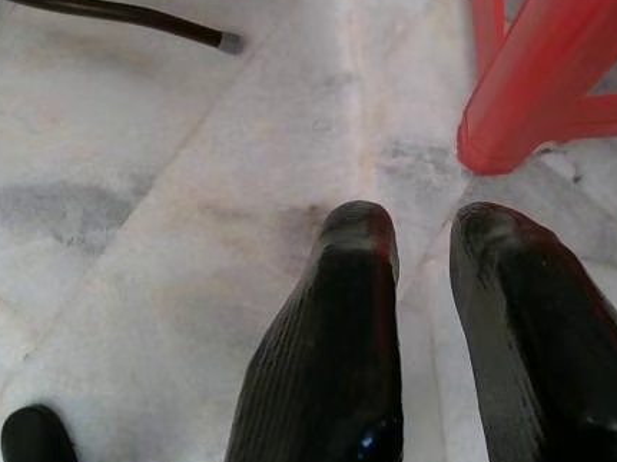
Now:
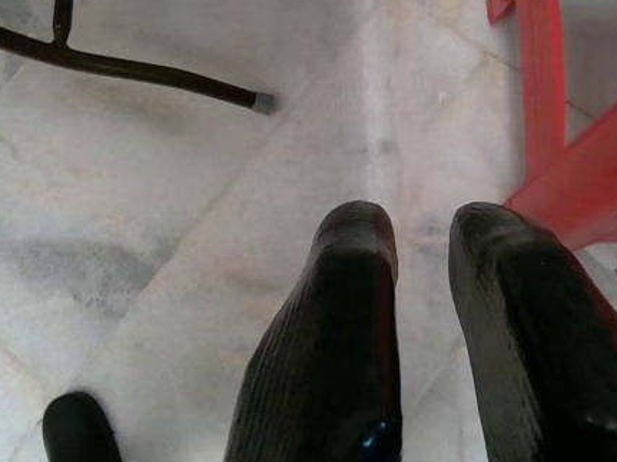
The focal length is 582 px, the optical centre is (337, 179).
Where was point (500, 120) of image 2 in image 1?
[457, 47]
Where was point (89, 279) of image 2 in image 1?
[69, 219]
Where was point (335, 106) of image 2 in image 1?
[299, 43]
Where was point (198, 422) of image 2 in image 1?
[180, 346]
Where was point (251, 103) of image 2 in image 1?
[217, 42]
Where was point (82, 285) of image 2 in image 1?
[63, 225]
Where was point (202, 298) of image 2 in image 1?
[179, 229]
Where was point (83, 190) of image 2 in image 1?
[60, 136]
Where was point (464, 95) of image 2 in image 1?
[422, 25]
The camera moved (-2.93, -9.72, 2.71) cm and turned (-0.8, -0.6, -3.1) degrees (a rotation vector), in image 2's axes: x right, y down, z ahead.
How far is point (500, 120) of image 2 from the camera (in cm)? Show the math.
Match in image 1: (457, 47)
Lens distortion: small
Corrected for the turn = (457, 47) rotated by (0.8, 0.6, 3.1) degrees = (471, 45)
Parallax in y = 45 - 120 = -75 px
Pixels from centre = 45 - 179 = -134 px
Depth = (focal length * move down - pixels from centre * move ahead) / parallax = (582 * (-9.72) - (-134) * 2.71) / (-75) = (-5657.04 - (-363.14)) / (-75) = -5293.9 / (-75) = 70.6 cm
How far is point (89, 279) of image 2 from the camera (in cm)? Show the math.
Match in image 1: (69, 219)
Lens distortion: small
Corrected for the turn = (69, 219) rotated by (0.8, 0.6, 3.1) degrees = (75, 196)
Parallax in y = 196 - 279 = -83 px
Pixels from centre = 196 - 179 = 17 px
Depth = (focal length * move down - pixels from centre * move ahead) / parallax = (582 * (-9.72) - 17 * 2.71) / (-83) = (-5657.04 - 46.07) / (-83) = -5703.11 / (-83) = 68.7 cm
